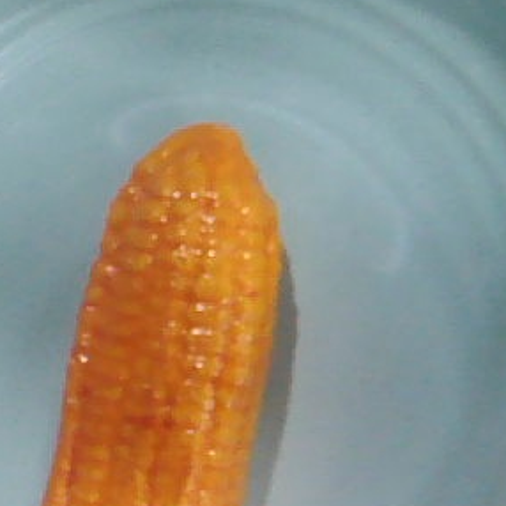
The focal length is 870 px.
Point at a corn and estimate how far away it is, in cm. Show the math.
Position in the image: (167, 372)
Opposite edges: (61, 431), (249, 464)
Apparent span = √((249 − 61)² + (464 − 431)²) = 191 px
Physical span ≈ 3.9 cm
Distance = focal length × physical span / apparent span = 870 × 3.9 / 191 = 17.8 cm
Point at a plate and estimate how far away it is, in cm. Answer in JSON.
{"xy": [462, 377], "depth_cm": 19.1}
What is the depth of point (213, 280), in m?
0.169
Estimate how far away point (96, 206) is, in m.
0.204
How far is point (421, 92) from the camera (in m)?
0.187
